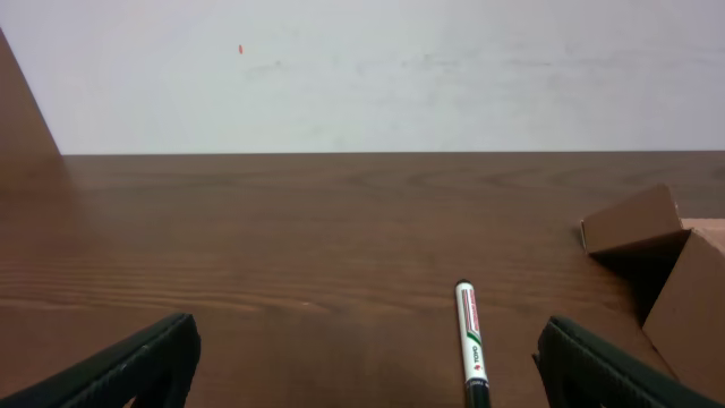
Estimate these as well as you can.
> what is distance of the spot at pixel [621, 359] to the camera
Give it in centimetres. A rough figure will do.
~7 centimetres.
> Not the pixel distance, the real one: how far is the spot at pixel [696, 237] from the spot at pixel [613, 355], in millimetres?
~236 millimetres.
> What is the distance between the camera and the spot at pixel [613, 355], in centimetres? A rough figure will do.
~7 centimetres.
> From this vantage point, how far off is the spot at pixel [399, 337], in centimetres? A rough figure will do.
~30 centimetres.
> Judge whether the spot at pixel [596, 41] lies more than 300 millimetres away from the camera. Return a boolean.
True
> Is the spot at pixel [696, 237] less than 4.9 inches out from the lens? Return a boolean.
False
